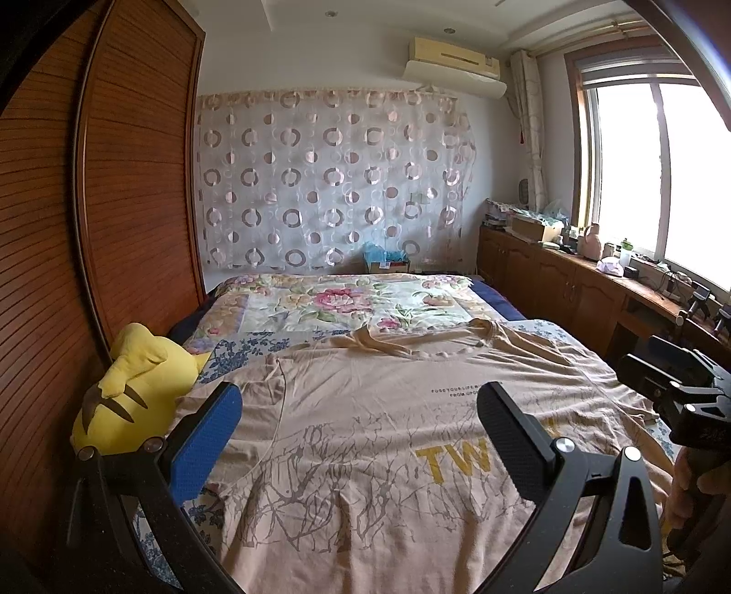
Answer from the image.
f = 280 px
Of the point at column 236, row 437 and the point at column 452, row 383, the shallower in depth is the point at column 236, row 437.
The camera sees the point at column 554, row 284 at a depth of 1.39 m.
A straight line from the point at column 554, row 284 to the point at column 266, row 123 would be 2.21 m long.
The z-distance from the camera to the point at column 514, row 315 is 1.16 m.
